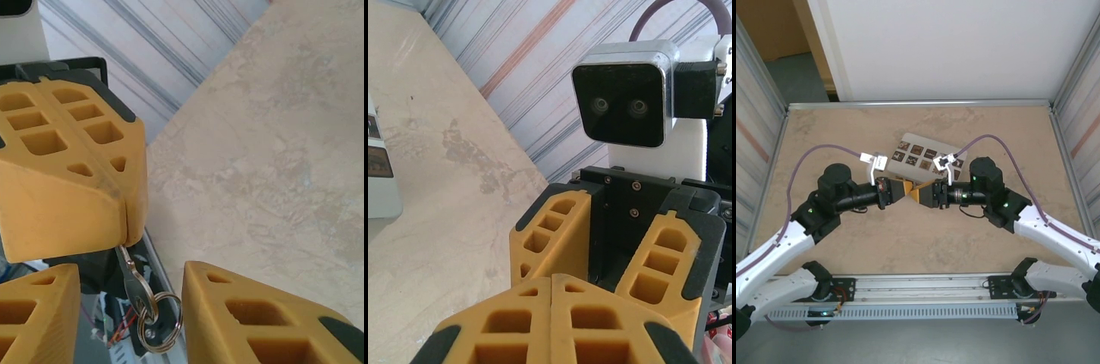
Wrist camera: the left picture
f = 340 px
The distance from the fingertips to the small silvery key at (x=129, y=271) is 1.1 centimetres.
